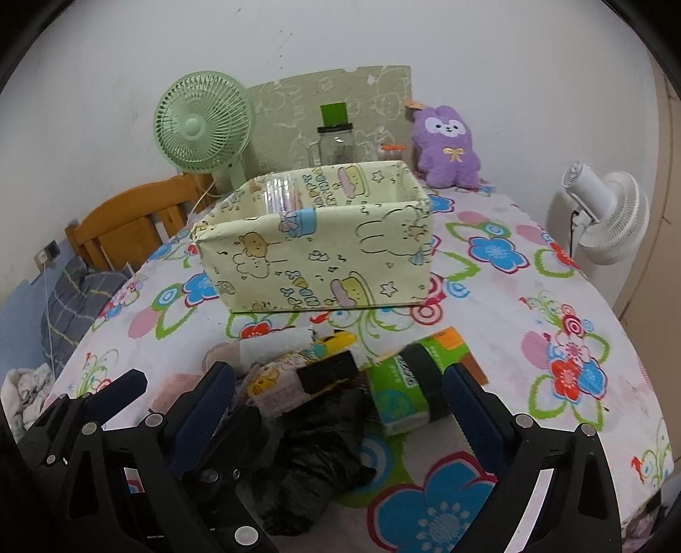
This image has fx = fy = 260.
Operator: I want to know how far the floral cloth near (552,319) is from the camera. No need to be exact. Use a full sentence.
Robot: In this image, the depth of the floral cloth near (552,319) is roughly 0.18 m.
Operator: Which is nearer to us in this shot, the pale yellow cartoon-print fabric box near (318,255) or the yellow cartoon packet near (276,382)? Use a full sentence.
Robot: Weighing the pale yellow cartoon-print fabric box near (318,255) against the yellow cartoon packet near (276,382) for camera distance, the nearer is the yellow cartoon packet.
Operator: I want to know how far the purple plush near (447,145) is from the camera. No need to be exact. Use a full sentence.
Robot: Relative to the camera, the purple plush near (447,145) sits at a depth of 0.43 m.
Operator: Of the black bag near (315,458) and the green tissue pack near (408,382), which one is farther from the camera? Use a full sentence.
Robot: Of the green tissue pack near (408,382) and the black bag near (315,458), the one farther from the camera is the green tissue pack.
